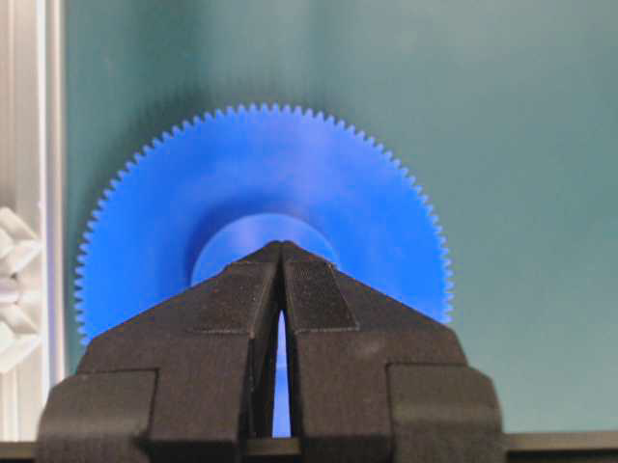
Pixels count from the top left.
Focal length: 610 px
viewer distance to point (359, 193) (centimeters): 26.4
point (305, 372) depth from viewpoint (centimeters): 9.2
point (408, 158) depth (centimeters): 27.9
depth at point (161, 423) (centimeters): 8.0
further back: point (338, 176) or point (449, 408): point (338, 176)
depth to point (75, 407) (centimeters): 7.8
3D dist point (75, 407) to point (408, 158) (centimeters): 22.3
